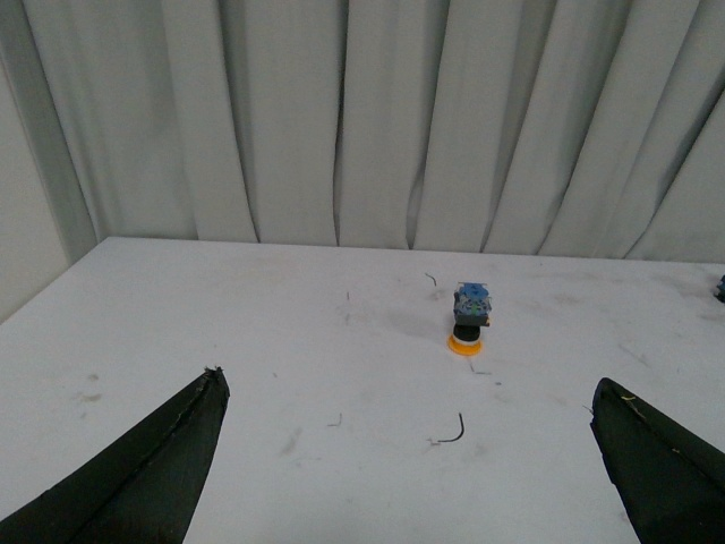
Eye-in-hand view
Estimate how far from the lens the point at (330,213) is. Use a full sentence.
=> Judging by eye, the point at (330,213) is 0.672 m from the camera.
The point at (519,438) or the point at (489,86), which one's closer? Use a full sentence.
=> Between the point at (489,86) and the point at (519,438), the lens is nearest to the point at (519,438).
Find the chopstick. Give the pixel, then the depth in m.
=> I'd need a view that shows the chopstick, and this one doesn't.
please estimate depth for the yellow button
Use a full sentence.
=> The distance from the camera to the yellow button is 0.487 m.
